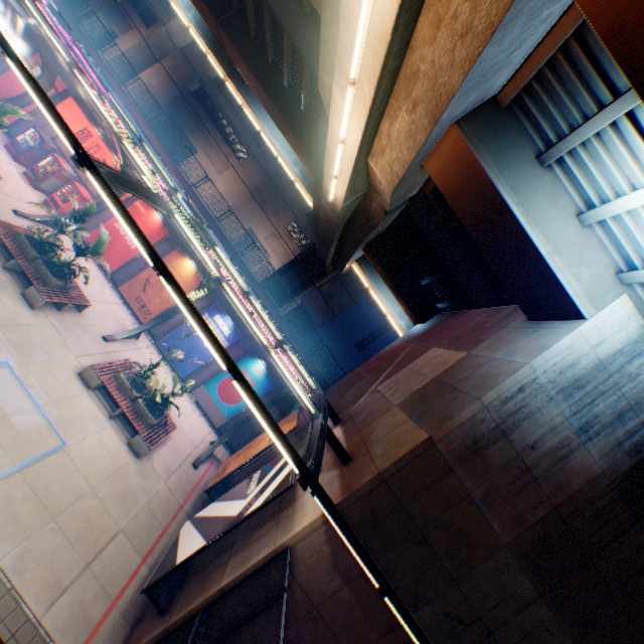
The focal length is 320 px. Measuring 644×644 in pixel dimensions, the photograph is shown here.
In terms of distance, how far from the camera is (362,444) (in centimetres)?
957

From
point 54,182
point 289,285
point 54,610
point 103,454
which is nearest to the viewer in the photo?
point 54,610

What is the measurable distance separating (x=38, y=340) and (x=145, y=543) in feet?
25.8

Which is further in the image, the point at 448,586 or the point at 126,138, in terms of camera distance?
the point at 126,138

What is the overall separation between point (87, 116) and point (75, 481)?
800 inches

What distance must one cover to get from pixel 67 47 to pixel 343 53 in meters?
9.67

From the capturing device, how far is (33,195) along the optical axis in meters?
17.4

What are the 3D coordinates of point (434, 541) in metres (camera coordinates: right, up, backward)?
(2.68, -5.26, -7.70)

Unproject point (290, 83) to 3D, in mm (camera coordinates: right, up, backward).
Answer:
(-1852, 13962, -18812)

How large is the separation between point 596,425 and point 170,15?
5816 cm

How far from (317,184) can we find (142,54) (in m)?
41.6

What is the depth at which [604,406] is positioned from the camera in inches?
312

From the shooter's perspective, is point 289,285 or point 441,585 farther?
point 289,285

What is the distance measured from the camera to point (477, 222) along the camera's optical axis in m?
9.34

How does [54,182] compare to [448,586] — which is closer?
[448,586]

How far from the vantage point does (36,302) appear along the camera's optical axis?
1211 centimetres

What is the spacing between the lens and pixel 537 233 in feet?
26.1

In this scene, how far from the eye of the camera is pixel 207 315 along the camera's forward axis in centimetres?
1917

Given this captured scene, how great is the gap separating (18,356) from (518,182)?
1540 centimetres

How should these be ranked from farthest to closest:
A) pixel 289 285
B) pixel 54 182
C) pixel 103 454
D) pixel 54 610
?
pixel 289 285 → pixel 54 182 → pixel 103 454 → pixel 54 610

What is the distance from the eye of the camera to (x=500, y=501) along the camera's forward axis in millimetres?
7789

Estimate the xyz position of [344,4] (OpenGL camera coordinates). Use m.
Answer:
(0.45, 6.36, -6.45)

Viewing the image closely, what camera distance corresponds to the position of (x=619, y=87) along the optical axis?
605 centimetres
